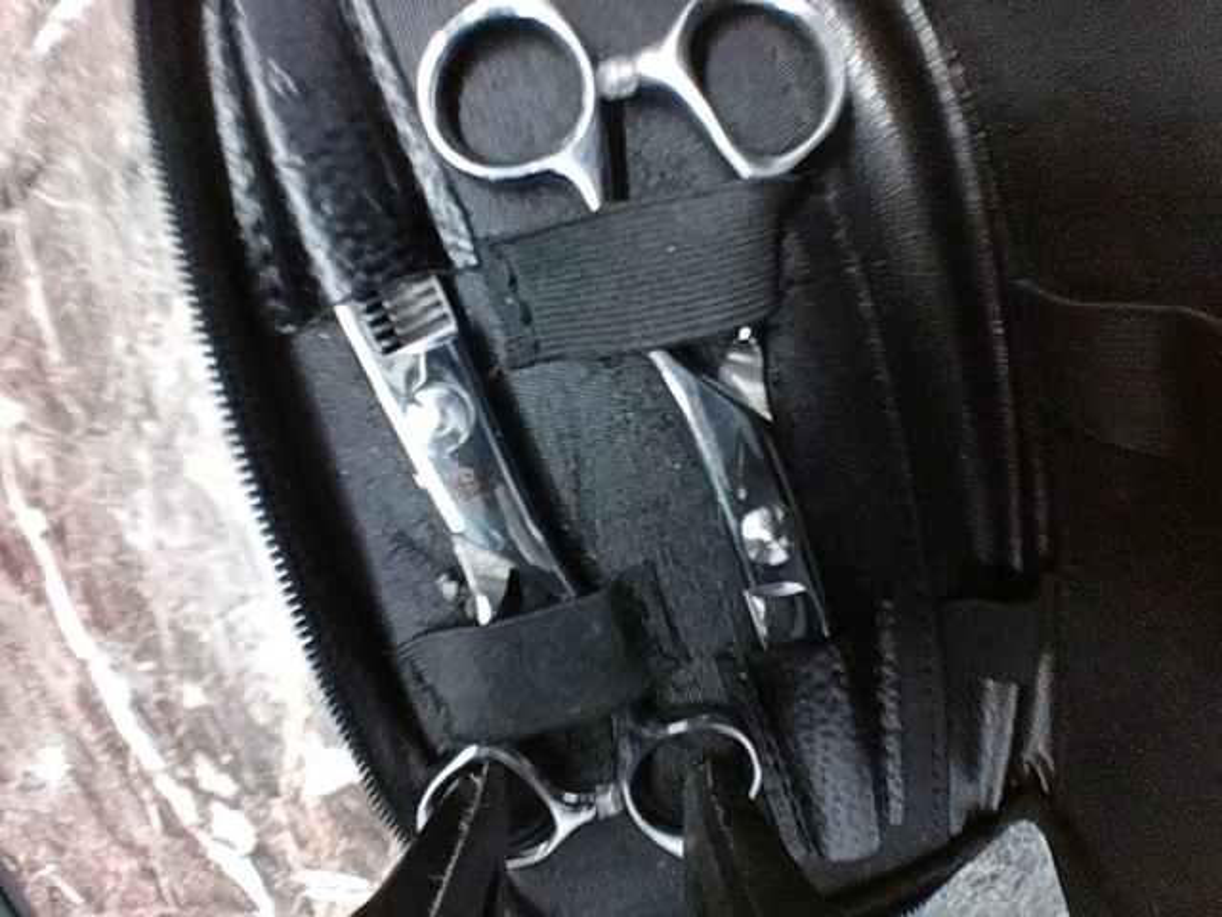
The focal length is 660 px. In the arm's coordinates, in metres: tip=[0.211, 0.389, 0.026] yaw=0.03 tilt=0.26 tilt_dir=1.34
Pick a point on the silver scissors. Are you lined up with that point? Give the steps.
Silver scissors: pixel (728, 415)
Where the gripper would land: (594, 780)
Error right in the picture ≈ 0.017 m
Error up in the picture ≈ 0.059 m
Picture right, in the arm's axes = (cos(yaw), sin(yaw)) = (cos(0.03), sin(0.03)) = (1.000, 0.030)
Picture up, in the arm's axes = (-sin(yaw), cos(yaw)) = (-0.030, 1.000)
Move = error right * picture right + error up * picture up = 0.017 * (1.000, 0.030) + 0.059 * (-0.030, 1.000) = (0.015, 0.060) m
Target = tip + move = (0.211, 0.389) + (0.015, 0.060) = (0.226, 0.449) m
Distance to move = sqrt(0.015^2 + 0.060^2) = 0.062 m
Lined up (within 0.02 m)? 0.062 >= 0.02, so no
